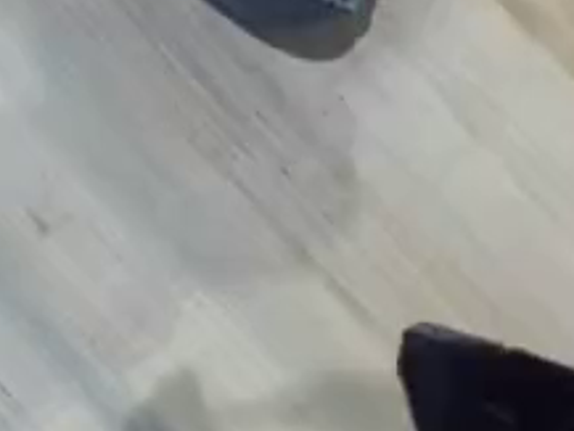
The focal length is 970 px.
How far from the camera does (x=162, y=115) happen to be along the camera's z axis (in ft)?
1.420

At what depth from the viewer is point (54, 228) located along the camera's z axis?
0.428 meters

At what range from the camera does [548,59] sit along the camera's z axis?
433 millimetres

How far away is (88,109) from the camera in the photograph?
0.433 metres

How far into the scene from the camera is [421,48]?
0.434 metres

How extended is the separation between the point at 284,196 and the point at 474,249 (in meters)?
0.084

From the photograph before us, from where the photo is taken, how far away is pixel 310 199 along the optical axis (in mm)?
428

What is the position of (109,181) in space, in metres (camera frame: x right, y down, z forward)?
(-0.080, -0.015, 0.430)

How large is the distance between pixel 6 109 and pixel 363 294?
18.1 centimetres

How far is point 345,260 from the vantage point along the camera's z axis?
0.425 m

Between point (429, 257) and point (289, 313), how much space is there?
64mm

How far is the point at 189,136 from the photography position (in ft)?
1.416

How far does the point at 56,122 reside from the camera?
433mm

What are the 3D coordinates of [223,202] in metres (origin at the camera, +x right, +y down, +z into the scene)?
(-0.028, -0.006, 0.429)

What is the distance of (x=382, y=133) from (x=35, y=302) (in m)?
0.170

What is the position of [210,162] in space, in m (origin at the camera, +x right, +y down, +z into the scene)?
(-0.034, -0.023, 0.430)

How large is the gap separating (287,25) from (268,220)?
8.6cm

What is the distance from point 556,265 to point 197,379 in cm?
16.0
